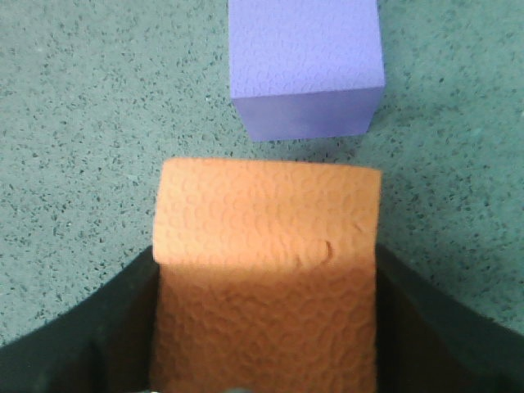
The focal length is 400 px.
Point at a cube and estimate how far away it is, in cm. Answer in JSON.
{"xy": [306, 65], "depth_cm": 15.9}
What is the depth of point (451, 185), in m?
0.200
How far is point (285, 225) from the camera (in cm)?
10.0
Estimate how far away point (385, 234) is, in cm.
19.9
